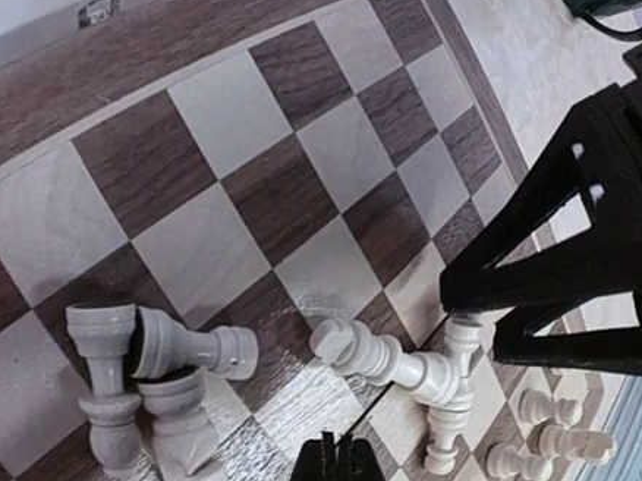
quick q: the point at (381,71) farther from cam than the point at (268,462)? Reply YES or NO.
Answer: YES.
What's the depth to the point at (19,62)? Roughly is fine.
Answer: Roughly 110 millimetres.
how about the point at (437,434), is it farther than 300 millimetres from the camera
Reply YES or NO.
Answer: NO.
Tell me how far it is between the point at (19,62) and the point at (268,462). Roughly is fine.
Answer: Roughly 129 millimetres.
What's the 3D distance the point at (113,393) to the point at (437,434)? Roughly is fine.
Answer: Roughly 118 millimetres.
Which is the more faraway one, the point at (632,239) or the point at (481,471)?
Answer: The point at (481,471).
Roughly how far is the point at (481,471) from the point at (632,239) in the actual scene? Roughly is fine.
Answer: Roughly 132 millimetres.
